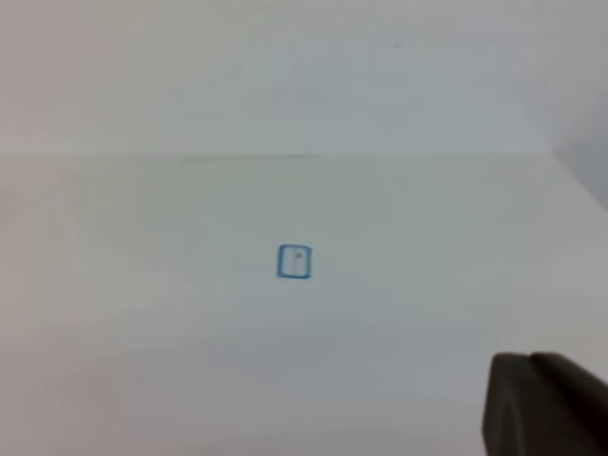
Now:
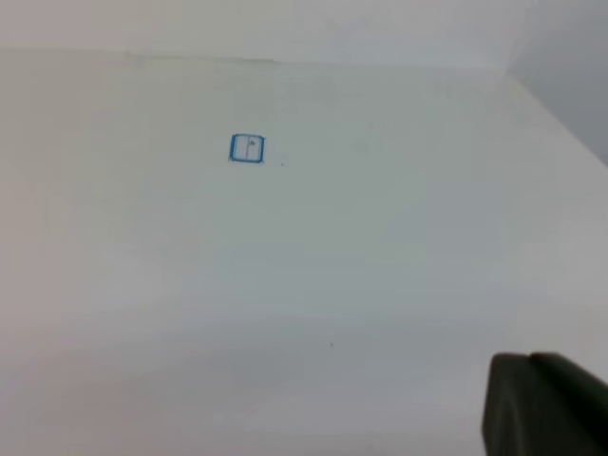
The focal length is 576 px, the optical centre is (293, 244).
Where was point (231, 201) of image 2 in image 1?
[278, 326]
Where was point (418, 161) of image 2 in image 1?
[465, 273]
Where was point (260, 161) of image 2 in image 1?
[308, 276]
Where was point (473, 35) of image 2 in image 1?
[521, 128]
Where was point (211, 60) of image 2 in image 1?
[259, 158]
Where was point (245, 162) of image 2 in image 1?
[293, 278]
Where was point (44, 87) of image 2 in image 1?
[102, 198]
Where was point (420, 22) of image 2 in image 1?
[466, 118]
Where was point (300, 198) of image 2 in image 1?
[346, 320]
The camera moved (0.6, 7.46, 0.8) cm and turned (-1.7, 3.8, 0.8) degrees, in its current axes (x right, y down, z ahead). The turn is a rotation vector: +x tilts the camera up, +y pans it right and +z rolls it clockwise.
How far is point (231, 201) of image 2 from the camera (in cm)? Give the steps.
Same point in image 1: (278, 326)
Lens distortion: small
Without the rotation = (278, 326) rotated by (1.7, -3.8, -0.8) degrees = (241, 309)
Disparity in y = 309 - 201 = 108 px
Pixels from centre = 309 - 244 = 65 px
Depth = (focal length * move down - pixels from centre * move ahead) / disparity = (576 * 7.46 - 65 * 0.8) / 108 = (4296.96 - 52) / 108 = 4244.96 / 108 = 39.3 cm
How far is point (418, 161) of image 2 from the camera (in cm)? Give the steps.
Same point in image 1: (465, 273)
Lens distortion: small
Without the rotation = (465, 273) rotated by (1.7, -3.8, -0.8) degrees = (424, 253)
Disparity in y = 253 - 161 = 92 px
Pixels from centre = 253 - 244 = 9 px
Depth = (focal length * move down - pixels from centre * move ahead) / disparity = (576 * 7.46 - 9 * 0.8) / 92 = (4296.96 - 7.2) / 92 = 4289.76 / 92 = 46.6 cm
